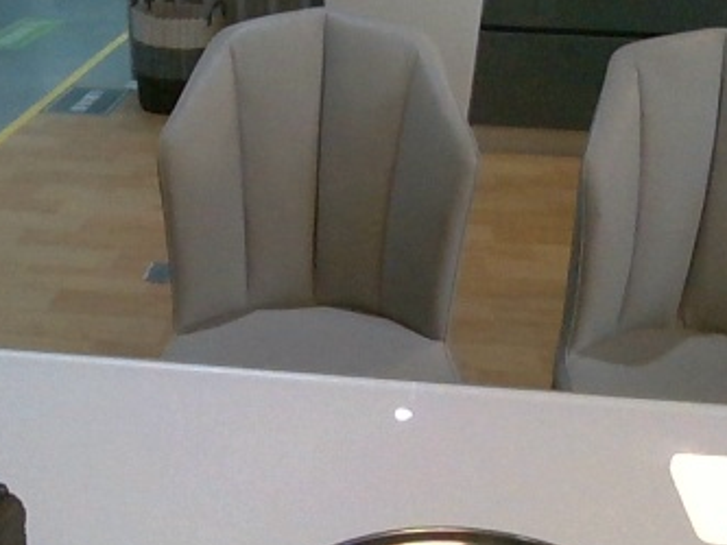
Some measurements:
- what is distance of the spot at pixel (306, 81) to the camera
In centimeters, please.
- 135.0 cm
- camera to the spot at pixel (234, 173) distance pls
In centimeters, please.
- 137.4 cm
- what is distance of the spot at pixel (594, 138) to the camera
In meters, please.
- 1.320 m
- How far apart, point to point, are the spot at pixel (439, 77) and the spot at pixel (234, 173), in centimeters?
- 34.4 cm
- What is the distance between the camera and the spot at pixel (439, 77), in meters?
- 1.306 m
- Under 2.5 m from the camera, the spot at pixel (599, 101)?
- yes
